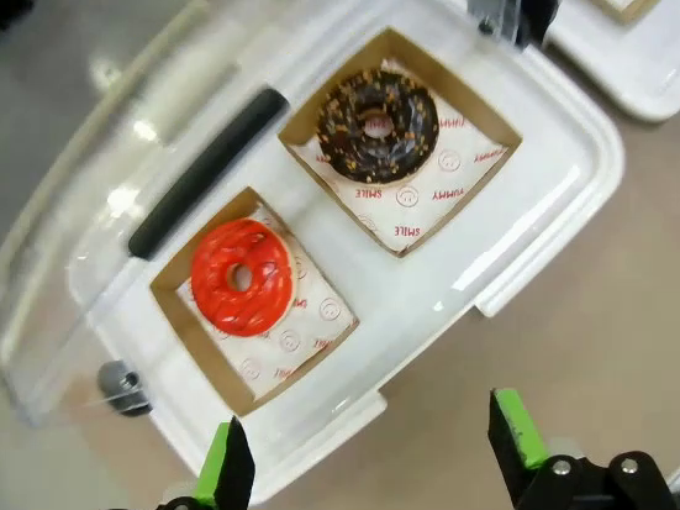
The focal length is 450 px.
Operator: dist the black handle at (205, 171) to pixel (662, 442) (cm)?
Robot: 40.8cm
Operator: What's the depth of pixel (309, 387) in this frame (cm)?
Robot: 35.7cm
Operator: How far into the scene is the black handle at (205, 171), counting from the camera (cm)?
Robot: 17.3cm
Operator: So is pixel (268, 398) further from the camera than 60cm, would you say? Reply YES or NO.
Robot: NO
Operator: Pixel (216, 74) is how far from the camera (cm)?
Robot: 38.0cm
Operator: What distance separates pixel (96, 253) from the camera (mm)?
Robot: 403mm
